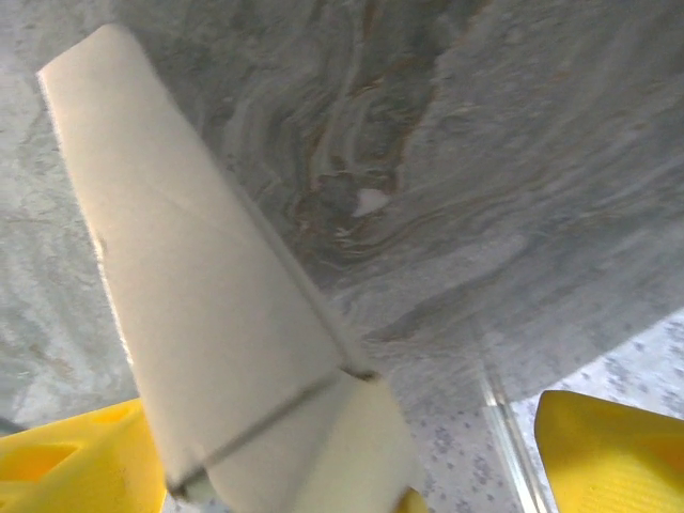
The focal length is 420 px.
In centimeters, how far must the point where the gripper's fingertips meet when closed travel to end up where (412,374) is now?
42.2

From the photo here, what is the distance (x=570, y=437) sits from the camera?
79 millimetres

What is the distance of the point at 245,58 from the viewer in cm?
14.1

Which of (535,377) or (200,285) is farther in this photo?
(535,377)

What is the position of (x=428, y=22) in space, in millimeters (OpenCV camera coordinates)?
(28, -80, 142)

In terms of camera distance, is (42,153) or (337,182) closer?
(42,153)

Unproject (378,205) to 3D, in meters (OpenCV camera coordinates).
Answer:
(0.017, -0.027, 0.221)

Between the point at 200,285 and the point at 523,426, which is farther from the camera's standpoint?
the point at 523,426

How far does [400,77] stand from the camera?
0.16 metres

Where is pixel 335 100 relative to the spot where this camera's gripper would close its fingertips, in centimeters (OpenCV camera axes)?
(-0.6, -9.5, 6.9)

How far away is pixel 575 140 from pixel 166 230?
0.660ft

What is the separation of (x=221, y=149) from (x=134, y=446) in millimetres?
123

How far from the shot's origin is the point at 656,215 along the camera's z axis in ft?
0.93

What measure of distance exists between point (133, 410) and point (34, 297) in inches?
7.94

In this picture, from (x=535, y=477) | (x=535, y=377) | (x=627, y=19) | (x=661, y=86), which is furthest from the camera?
(x=535, y=477)

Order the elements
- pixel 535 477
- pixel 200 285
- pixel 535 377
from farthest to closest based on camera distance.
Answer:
pixel 535 477 → pixel 535 377 → pixel 200 285

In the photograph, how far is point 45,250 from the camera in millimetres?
202

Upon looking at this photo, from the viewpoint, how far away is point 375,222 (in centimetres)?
23.2

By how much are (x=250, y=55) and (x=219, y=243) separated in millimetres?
91

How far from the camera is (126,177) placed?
89 millimetres

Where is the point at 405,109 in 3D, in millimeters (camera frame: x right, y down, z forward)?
(24, -61, 172)

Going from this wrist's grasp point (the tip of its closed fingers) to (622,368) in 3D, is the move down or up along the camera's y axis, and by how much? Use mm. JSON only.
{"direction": "down", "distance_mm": 116}

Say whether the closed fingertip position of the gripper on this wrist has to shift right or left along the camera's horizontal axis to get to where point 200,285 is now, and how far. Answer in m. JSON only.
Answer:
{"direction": "left", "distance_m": 0.027}

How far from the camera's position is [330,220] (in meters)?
0.22

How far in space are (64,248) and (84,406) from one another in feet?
0.85

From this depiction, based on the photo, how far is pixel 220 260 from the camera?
0.07 meters

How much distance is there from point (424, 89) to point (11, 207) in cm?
17.9
